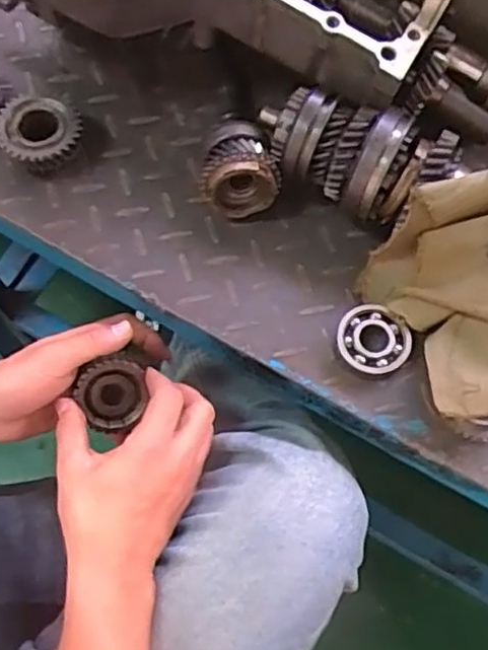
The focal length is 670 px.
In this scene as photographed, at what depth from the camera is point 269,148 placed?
487 mm

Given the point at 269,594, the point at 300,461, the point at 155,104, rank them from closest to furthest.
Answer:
the point at 269,594 < the point at 300,461 < the point at 155,104

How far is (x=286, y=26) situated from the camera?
48.1 cm

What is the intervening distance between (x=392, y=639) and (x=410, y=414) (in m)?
0.689

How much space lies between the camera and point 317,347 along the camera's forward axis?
1.561ft

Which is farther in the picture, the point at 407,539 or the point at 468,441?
the point at 407,539

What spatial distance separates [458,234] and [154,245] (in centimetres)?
22.0

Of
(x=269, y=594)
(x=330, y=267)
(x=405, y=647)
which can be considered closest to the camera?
(x=269, y=594)

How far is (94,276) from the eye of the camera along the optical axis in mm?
510

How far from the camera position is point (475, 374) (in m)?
0.428

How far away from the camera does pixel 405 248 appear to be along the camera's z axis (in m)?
0.483

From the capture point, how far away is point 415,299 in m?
0.465

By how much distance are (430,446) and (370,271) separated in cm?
13.8

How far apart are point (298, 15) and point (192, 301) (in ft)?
0.684

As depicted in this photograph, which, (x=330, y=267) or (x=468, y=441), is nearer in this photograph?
(x=468, y=441)

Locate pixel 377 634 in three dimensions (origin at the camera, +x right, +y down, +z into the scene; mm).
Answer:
(205, 474, 996)

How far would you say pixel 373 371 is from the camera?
45.9 cm

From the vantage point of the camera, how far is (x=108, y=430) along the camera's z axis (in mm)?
498

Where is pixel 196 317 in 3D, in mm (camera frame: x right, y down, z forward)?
(-34, -5, 485)

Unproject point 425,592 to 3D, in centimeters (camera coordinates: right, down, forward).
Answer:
(27.9, 41.1, 99.9)

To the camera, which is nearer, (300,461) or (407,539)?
(300,461)

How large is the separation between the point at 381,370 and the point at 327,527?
113mm

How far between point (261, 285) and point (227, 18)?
205mm
